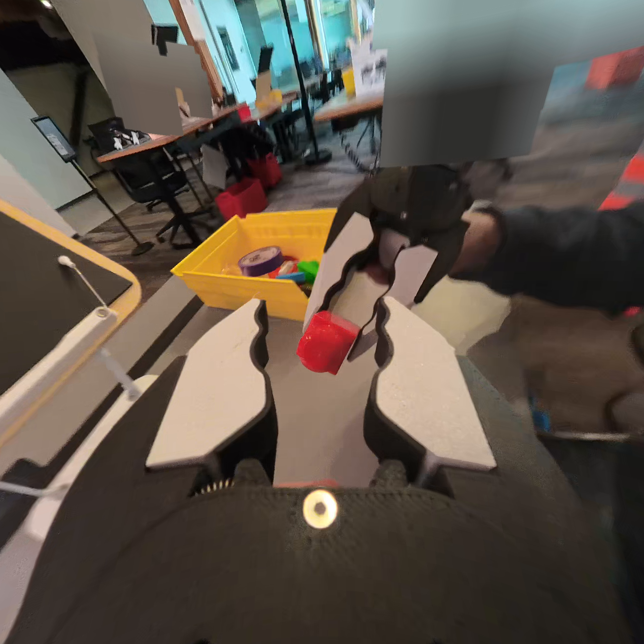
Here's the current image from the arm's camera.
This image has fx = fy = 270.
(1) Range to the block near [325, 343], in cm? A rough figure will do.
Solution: 16
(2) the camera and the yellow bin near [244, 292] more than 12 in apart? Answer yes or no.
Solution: yes
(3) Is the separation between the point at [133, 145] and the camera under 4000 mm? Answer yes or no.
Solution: yes
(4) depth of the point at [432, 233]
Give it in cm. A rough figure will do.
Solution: 20
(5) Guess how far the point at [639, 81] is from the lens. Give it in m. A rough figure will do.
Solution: 2.66
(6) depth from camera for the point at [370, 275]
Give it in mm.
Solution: 268
